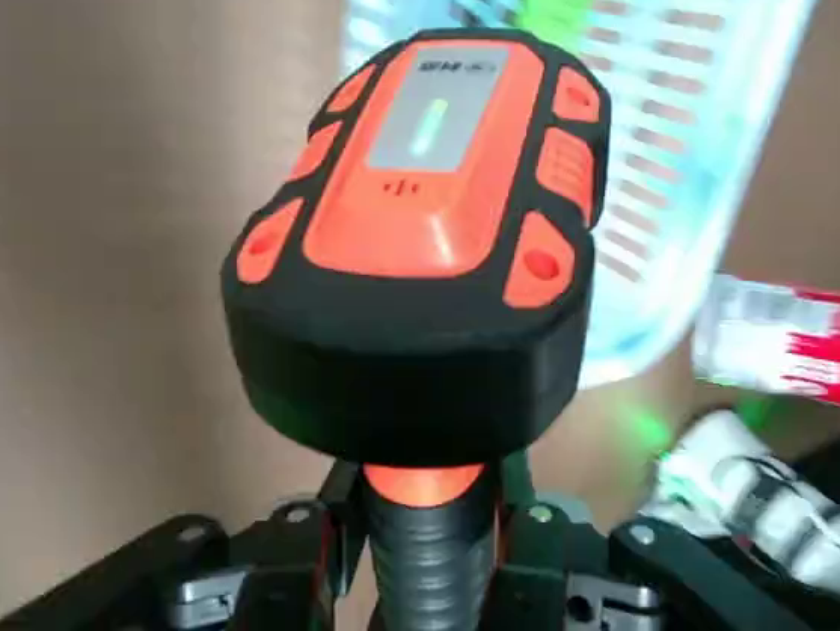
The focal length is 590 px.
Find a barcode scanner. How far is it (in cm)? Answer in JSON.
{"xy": [407, 283], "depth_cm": 9.1}
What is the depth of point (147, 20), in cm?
33.2
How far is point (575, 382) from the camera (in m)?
0.100
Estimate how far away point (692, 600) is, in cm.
8.5
